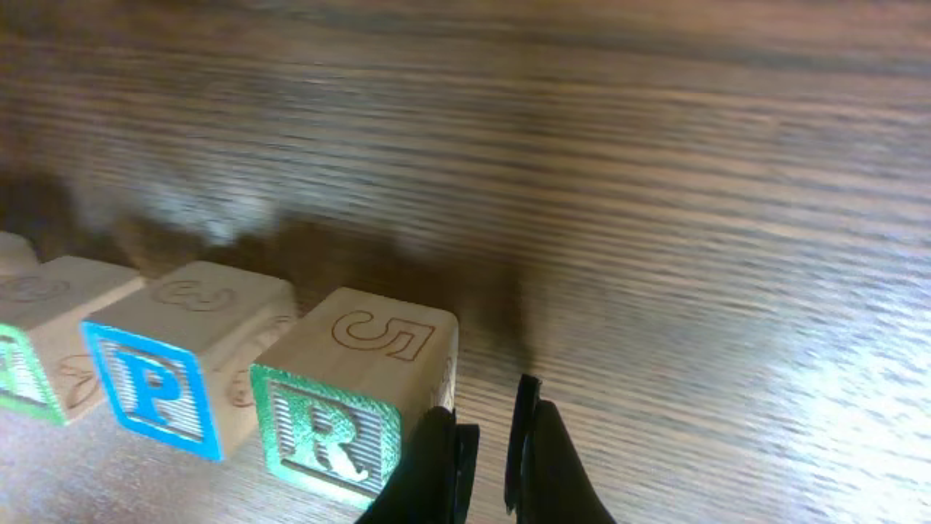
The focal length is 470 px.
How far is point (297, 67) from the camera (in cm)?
9.2
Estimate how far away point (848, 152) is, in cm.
6.9
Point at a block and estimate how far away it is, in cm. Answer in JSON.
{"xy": [179, 336], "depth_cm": 9.2}
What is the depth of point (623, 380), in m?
0.097
